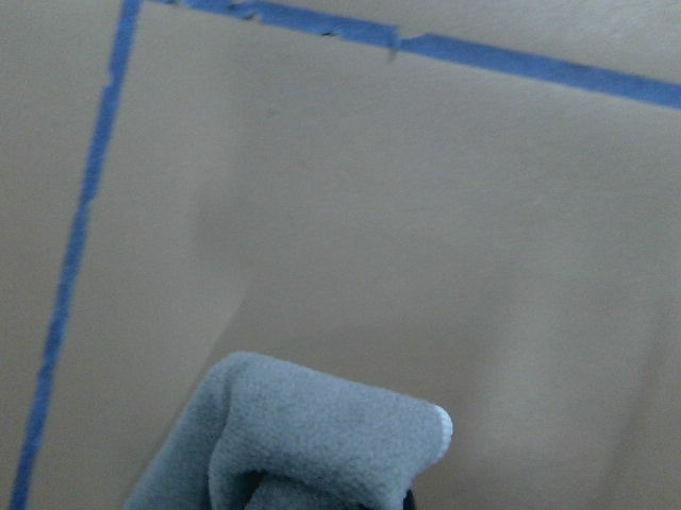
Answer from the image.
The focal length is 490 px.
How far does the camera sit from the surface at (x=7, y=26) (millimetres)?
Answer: 241
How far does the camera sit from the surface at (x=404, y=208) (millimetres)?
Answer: 218
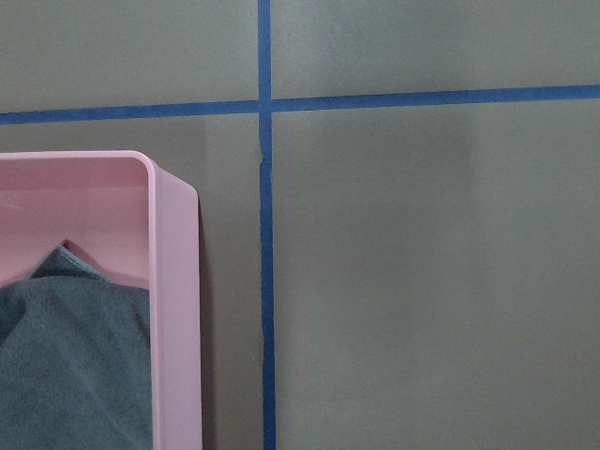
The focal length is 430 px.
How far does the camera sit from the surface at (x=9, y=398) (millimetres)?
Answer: 341
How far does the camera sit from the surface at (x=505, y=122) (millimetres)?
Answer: 332
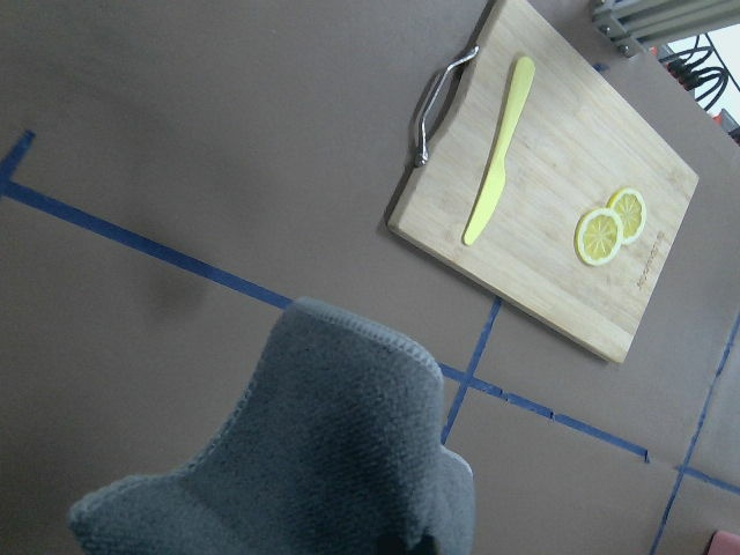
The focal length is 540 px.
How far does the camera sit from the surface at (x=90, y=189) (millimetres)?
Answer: 348
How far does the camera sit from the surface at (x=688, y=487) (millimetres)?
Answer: 700
